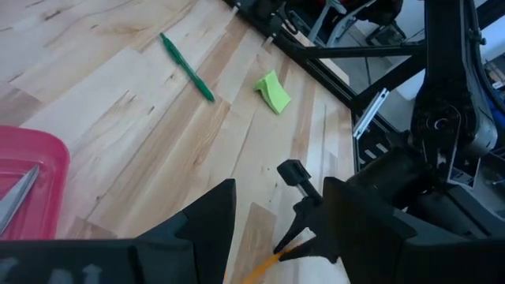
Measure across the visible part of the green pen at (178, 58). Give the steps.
Actual size ~ 14.4 cm
Edge pixels: (159, 34), (213, 101)
Size in the image = sqrt((213 - 159)**2 + (101 - 34)**2) = 86 px
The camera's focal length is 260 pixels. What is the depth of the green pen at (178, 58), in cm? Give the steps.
Depth = focal length * actual size / size in the image = 260 * 14.4 / 86 = 43.5 cm
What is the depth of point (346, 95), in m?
0.726
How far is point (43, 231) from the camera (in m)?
0.216
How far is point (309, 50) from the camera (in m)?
0.666
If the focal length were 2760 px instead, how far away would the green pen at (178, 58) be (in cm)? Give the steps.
Depth = focal length * actual size / size in the image = 2760 * 14.4 / 86 = 462.1 cm
